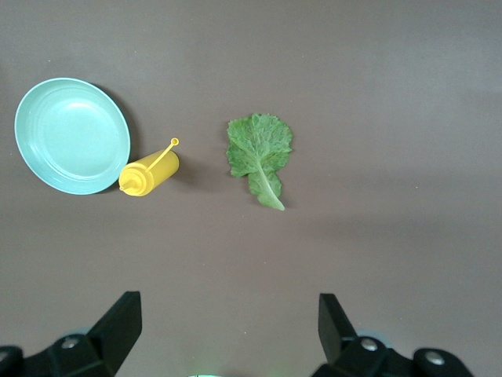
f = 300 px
Q1. Which way should you move, and how far in each direction, so you point directly at the yellow squeeze bottle @ x=143, y=174 in centimeters? Round it. Use signs: + is right and up.
A1. [-13, 5]

Q2. Required end-effector translation to the leaf @ x=259, y=149 in centimeters? Round it. Use signs: + is right and up and forward.
A2. [2, 9, 37]

Q3. How far ahead of your fingertips is the yellow squeeze bottle @ x=143, y=174, counting only the way the gripper faces in centimeters? Round it.
A3. 25

